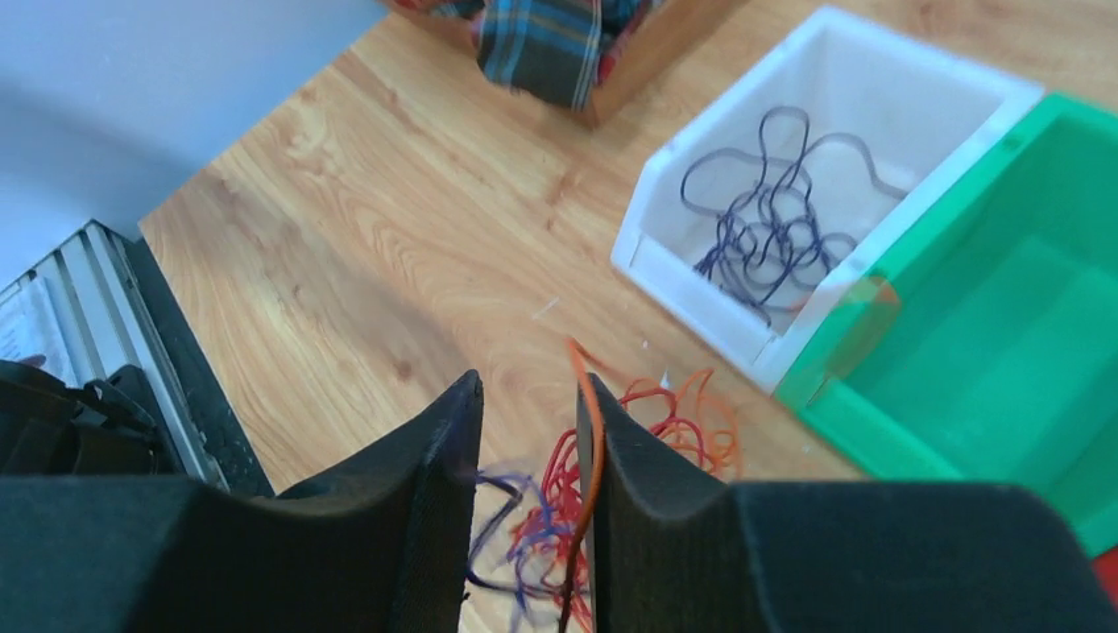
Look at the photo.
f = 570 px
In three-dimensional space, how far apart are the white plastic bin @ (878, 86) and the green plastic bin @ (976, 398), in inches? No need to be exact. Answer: The distance is about 7 inches.
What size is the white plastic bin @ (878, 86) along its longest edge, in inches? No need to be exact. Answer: Around 7 inches, longest side.
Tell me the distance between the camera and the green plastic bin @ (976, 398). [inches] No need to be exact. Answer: Approximately 11 inches.
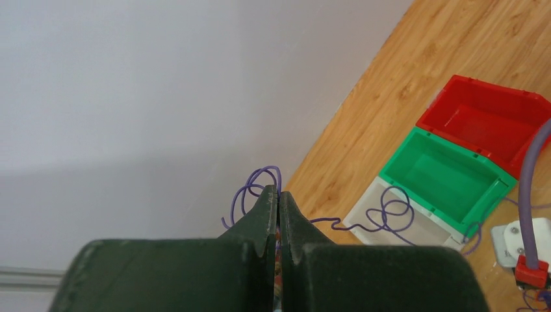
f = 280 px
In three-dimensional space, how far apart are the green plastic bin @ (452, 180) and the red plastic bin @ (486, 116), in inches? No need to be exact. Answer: The distance is about 6 inches.
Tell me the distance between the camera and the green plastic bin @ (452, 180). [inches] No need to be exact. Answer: Approximately 21 inches.
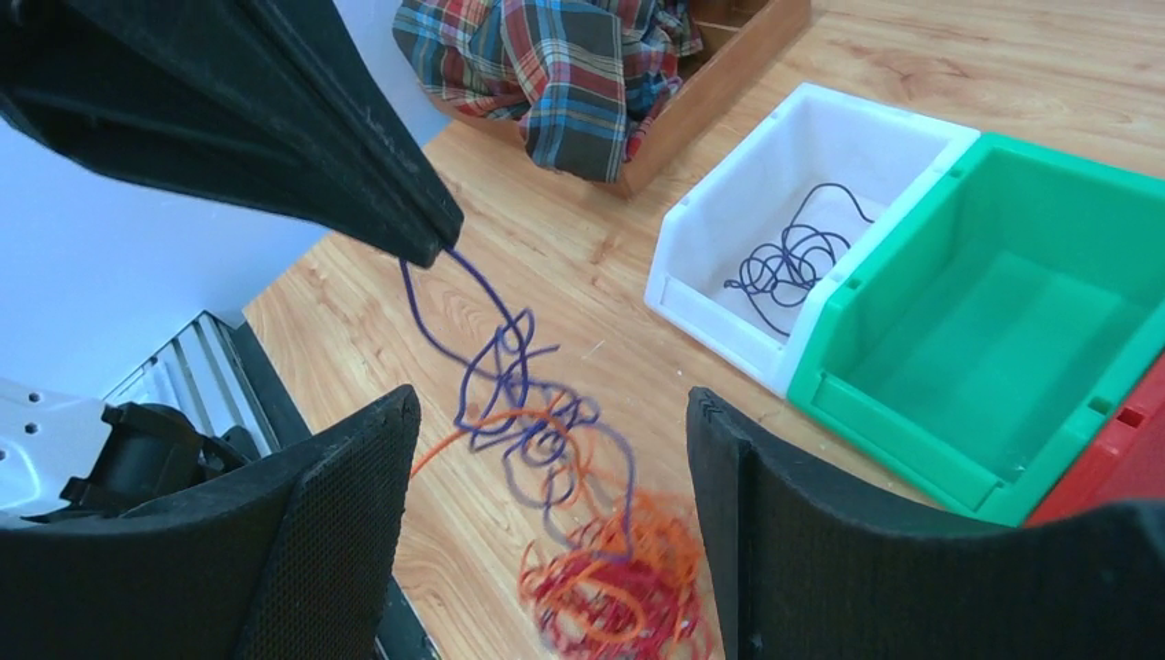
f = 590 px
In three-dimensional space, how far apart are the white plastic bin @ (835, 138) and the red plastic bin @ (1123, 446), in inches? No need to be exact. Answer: The distance is about 10 inches.
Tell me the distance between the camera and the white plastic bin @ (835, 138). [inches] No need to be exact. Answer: Approximately 16 inches.
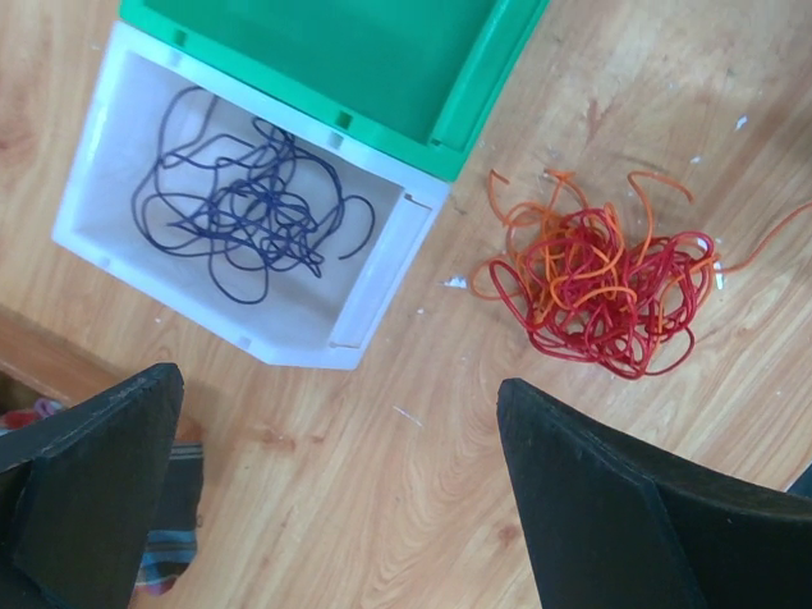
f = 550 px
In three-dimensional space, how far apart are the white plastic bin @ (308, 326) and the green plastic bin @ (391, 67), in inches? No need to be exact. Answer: The distance is about 6 inches.
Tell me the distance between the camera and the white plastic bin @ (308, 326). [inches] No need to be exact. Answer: Approximately 13 inches.
